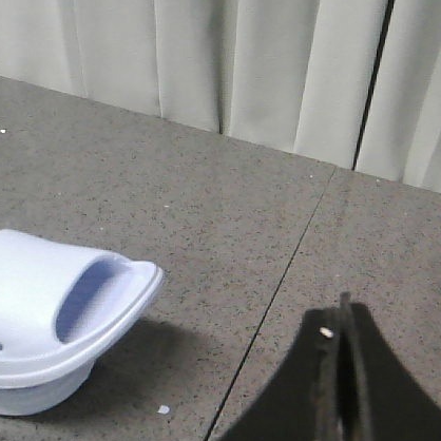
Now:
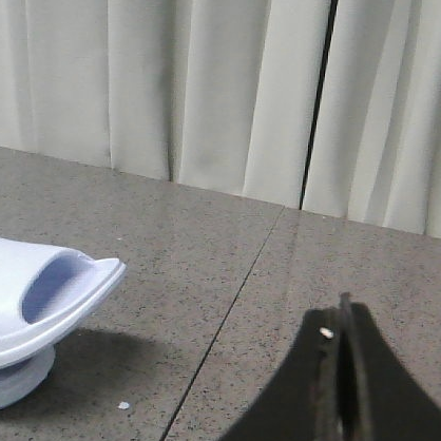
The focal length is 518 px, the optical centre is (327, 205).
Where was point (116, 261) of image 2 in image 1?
[152, 266]
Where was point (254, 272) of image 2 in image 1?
[301, 250]
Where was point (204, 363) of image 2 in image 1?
[245, 361]
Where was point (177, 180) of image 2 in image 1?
[227, 133]
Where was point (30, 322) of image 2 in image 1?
[64, 341]
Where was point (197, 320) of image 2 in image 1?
[241, 308]
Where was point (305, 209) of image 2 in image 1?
[358, 170]
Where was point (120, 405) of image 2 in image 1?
[160, 409]
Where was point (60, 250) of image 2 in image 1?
[97, 254]
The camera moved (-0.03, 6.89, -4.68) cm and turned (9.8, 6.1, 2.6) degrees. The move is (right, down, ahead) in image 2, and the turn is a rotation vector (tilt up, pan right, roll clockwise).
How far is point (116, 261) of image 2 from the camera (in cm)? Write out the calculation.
Match in image 1: (152, 266)
Lens distortion: small
Without the rotation = (152, 266) rotated by (-9.8, -6.1, -2.6) degrees = (85, 374)
Shift in y = 374 - 261 = 113 px
Pixels from centre = 374 - 205 = 169 px
Depth = (focal length * move down - pixels from centre * move ahead) / shift = (518 * 6.89 - 169 * (-4.68)) / 113 = (3569.02 - (-790.92)) / 113 = 4359.94 / 113 = 38.6 cm
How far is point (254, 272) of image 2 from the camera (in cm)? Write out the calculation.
Match in image 1: (301, 250)
Lens distortion: small
Without the rotation = (301, 250) rotated by (-9.8, -6.1, -2.6) degrees = (248, 345)
Shift in y = 345 - 272 = 73 px
Pixels from centre = 345 - 205 = 140 px
Depth = (focal length * move down - pixels from centre * move ahead) / shift = (518 * 6.89 - 140 * (-4.68)) / 73 = (3569.02 - (-655.2)) / 73 = 4224.22 / 73 = 57.9 cm
